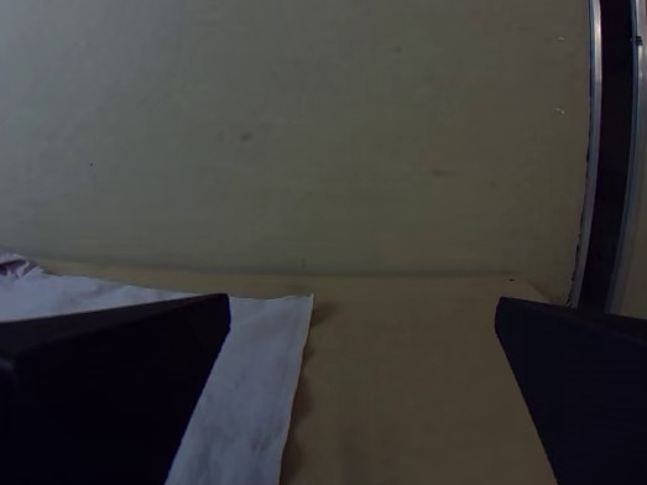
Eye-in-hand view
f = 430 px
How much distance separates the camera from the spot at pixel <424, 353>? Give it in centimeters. about 38.0 centimeters
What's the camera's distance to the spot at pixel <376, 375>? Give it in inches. about 13.7 inches
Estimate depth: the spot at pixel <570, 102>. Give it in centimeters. about 50.6 centimeters
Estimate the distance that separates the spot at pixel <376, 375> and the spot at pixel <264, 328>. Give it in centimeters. about 13.0 centimeters
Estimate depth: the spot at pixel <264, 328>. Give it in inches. about 16.6 inches
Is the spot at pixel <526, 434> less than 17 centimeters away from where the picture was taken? no
